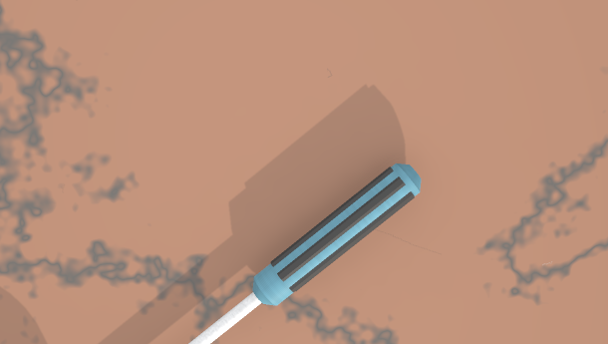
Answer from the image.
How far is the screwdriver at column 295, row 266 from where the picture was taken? 21.8 centimeters.
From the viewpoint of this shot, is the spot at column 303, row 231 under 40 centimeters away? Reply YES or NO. YES.
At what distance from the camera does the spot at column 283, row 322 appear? 23.5 centimeters.
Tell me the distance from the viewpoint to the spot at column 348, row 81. 22.1 centimeters.
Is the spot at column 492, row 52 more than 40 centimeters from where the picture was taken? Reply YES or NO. NO.
